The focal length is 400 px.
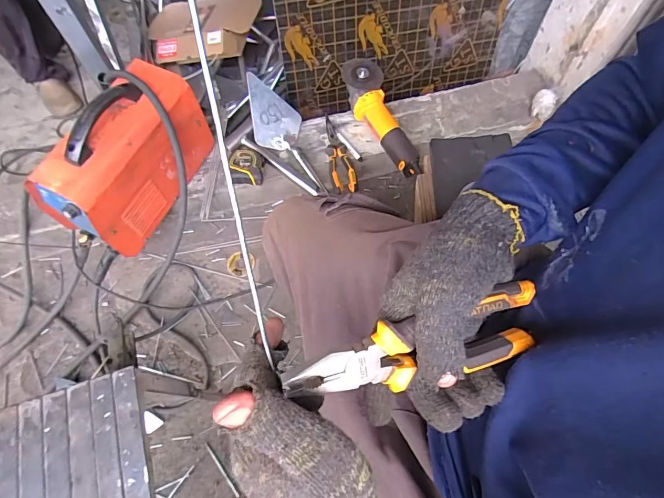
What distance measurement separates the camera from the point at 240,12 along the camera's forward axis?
131.6 cm

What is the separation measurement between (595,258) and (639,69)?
0.17 metres

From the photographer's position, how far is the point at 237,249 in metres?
0.95

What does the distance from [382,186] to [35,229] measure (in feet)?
2.57

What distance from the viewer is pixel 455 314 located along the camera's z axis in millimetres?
254

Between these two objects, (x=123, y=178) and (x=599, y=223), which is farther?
(x=123, y=178)

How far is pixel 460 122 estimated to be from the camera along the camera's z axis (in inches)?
38.41

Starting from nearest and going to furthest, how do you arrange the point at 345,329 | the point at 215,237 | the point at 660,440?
the point at 660,440 → the point at 345,329 → the point at 215,237

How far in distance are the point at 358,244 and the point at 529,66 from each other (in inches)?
33.70

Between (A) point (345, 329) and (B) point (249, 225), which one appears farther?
(B) point (249, 225)

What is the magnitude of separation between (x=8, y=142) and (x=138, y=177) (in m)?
1.04

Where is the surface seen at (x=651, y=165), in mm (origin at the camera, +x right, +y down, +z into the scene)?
(197, -51, 246)

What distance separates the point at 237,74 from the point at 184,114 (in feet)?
2.53

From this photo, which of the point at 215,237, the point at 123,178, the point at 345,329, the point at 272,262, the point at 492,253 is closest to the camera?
the point at 492,253

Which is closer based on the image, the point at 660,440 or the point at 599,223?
the point at 660,440

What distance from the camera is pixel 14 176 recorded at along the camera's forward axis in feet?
4.39

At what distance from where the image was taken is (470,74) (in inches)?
42.53

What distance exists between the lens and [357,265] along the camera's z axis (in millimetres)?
511

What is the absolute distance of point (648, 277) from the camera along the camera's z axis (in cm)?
21.9

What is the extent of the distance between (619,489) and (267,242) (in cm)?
50.4

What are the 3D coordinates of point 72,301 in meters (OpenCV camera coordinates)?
(-0.579, 0.116, 0.891)

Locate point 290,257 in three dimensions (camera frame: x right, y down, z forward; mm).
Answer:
(-61, 13, 587)

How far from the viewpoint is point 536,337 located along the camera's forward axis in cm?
31.4
